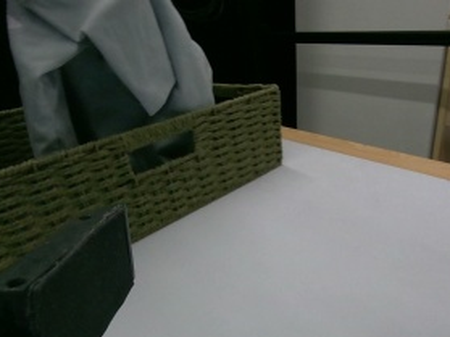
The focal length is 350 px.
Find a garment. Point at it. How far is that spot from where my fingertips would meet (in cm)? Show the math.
Where the fingertips would meet: pixel (291, 213), depth: about 11.2 cm
Garment: pixel (128, 54), depth: about 33.6 cm
Ahead = object depth - fingertip depth = 33.6 - 11.2 = 22.4 cm
Right of the fingertips: about -14.0 cm
Down from the fingertips: about -14.1 cm
Straight-line distance = sqrt(ahead^2 + right^2 + down^2) = sqrt(22.4^2 + (-14.0)^2 + (-14.1)^2) = 29.9 cm
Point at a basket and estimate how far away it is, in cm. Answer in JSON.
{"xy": [8, 194], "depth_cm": 29.4}
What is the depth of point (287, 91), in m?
1.640
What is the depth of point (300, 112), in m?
1.897
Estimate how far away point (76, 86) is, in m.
0.355
